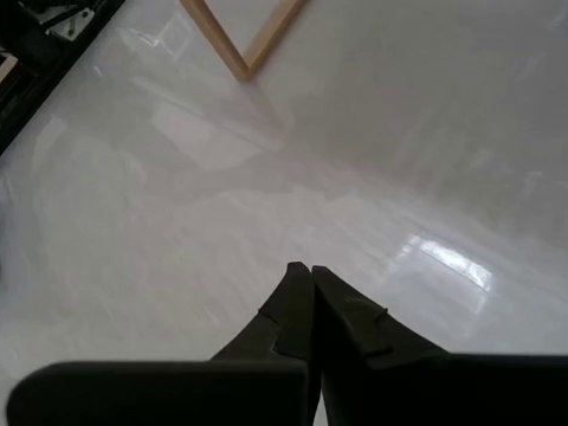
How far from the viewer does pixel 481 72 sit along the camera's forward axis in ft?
0.946

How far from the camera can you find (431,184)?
271 mm

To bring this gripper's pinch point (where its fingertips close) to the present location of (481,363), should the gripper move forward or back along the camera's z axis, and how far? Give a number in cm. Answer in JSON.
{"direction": "back", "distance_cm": 7.4}

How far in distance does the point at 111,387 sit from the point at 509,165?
28.2 cm

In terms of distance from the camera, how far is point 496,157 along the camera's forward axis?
26.2 cm

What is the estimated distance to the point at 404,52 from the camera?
32.1 centimetres

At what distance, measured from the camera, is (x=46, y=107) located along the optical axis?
498 mm

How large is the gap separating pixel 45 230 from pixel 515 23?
0.480 metres

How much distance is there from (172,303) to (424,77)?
10.78 inches

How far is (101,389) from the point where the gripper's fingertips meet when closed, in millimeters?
79

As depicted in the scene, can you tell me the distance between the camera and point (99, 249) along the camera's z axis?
0.366 meters

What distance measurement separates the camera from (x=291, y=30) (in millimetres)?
379

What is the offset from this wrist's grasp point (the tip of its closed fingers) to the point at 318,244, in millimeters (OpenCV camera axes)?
(18, 4, 176)

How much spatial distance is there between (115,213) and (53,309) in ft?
0.355

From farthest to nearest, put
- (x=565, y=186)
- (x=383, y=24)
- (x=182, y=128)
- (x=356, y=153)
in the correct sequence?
(x=182, y=128) → (x=383, y=24) → (x=356, y=153) → (x=565, y=186)

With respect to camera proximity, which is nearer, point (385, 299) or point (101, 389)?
point (101, 389)

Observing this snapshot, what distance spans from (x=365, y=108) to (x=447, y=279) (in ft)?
0.495

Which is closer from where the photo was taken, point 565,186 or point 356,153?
point 565,186

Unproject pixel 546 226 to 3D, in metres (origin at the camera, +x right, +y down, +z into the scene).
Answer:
(0.160, 0.008, 0.236)

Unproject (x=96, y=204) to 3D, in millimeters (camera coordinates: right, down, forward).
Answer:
(-196, -9, 392)

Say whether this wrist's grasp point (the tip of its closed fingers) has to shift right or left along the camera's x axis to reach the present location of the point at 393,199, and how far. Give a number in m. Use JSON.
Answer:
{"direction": "right", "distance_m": 0.071}

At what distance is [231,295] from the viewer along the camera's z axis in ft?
0.971

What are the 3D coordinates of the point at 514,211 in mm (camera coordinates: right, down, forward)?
(146, -1, 245)

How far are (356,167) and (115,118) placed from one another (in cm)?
29.4

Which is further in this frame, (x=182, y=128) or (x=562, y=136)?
(x=182, y=128)

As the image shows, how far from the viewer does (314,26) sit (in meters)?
0.370

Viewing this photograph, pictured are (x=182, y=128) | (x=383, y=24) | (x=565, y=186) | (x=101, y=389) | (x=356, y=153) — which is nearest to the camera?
(x=101, y=389)
